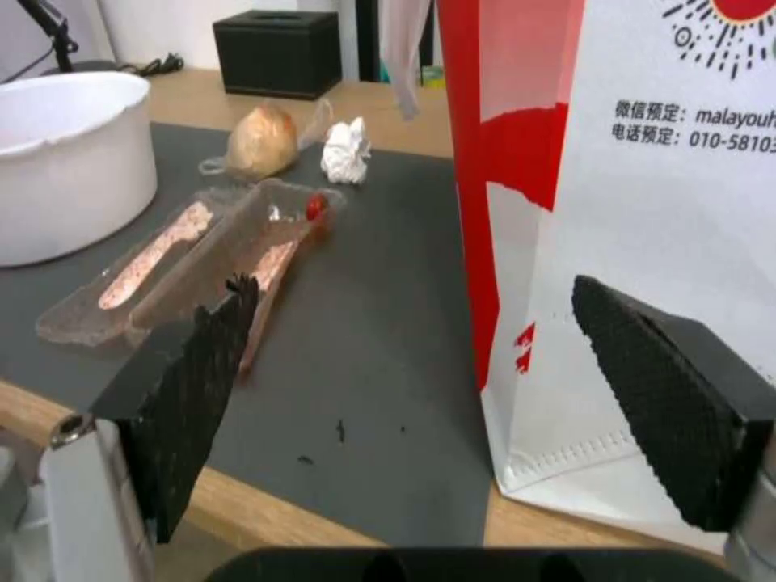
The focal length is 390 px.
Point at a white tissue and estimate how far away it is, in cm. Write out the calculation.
Pixel: (346, 148)
Edges: (323, 149), (369, 149)
Span in the image = 369 - 323 = 46 px
Real span: about 5.6 cm
Depth = focal length * real span / span in the image = 390 * 5.6 / 46 = 47.5 cm
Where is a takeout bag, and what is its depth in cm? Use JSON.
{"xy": [613, 124], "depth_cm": 14.3}
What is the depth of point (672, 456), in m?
0.086
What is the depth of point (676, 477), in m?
0.085
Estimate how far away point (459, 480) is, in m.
0.237
